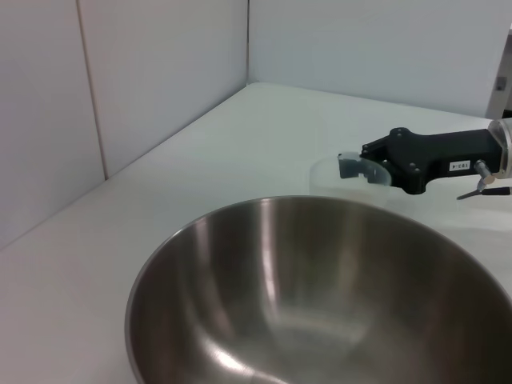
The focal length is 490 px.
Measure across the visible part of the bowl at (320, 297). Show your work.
Actual size ≈ 21.8 cm
Edges: (132, 290), (502, 290)
Apparent size = 502 - 132 = 370 px
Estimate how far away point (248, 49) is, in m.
0.83
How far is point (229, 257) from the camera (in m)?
0.36
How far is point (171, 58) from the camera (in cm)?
62.4
